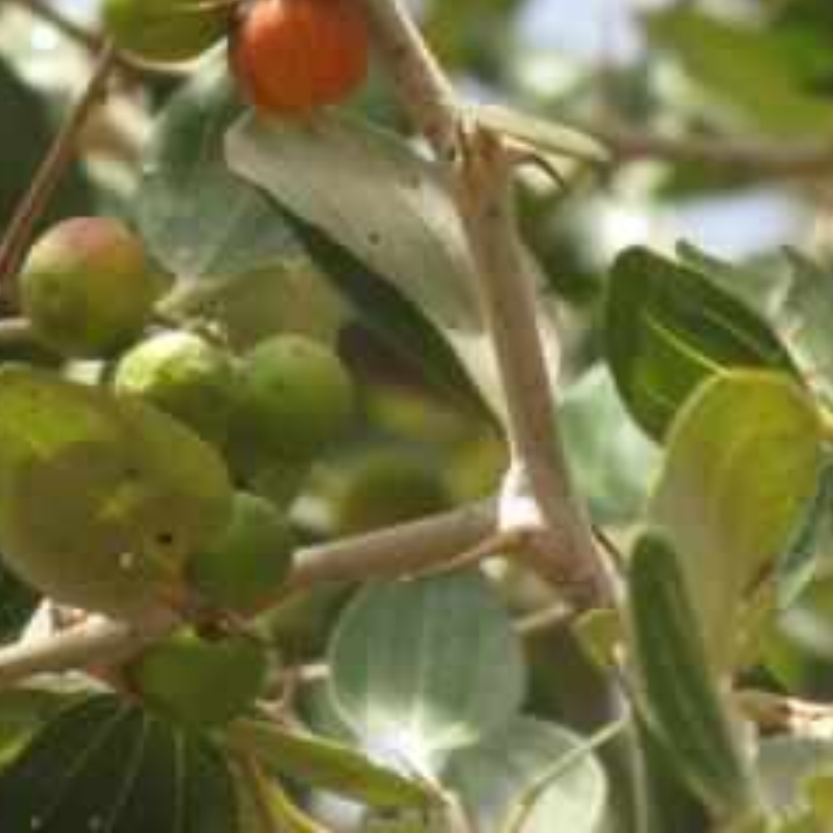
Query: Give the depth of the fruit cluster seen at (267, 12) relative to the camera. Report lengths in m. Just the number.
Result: 0.533
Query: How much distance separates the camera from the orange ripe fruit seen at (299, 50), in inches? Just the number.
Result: 20.9
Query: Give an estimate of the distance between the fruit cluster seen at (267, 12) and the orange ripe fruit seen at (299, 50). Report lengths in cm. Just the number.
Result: 0.5
